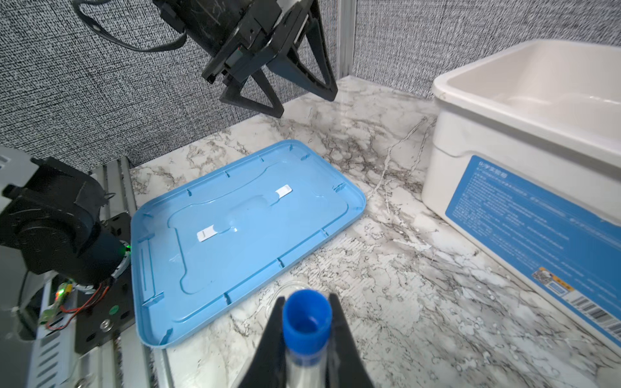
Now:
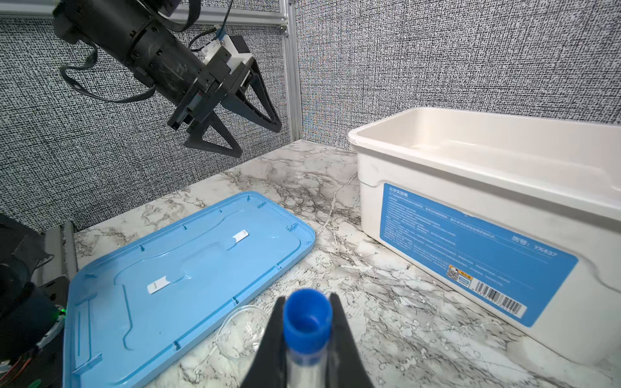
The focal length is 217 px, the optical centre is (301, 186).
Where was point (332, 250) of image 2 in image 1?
[384, 219]
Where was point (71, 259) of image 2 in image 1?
[130, 196]
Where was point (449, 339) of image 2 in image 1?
[521, 348]
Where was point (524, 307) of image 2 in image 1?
out of view
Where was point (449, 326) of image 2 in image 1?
[523, 333]
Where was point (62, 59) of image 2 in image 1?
out of view
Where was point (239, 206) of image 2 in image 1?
[282, 156]
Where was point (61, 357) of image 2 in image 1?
[132, 289]
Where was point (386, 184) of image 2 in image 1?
[476, 157]
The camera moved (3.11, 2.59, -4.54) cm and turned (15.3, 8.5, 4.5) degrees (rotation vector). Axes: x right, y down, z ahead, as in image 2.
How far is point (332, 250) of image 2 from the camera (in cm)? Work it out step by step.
In image 1: (384, 219)
Lens distortion: small
With the camera's turn undone = (384, 219) rotated by (-15.3, -8.5, -4.5) degrees = (358, 273)
Parallax in x = 358 - 332 = 26 px
Pixels from centre = 358 - 301 = 57 px
Depth = (focal length * move right - pixels from centre * move ahead) / parallax = (217 * 3.11 - 57 * (-4.54)) / 26 = (674.87 - (-258.78)) / 26 = 933.65 / 26 = 35.9 cm
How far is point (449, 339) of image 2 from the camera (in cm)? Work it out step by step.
In image 1: (521, 348)
Lens distortion: small, but non-square pixels can throw off triangulation
Depth by eye ~ 24.1 cm
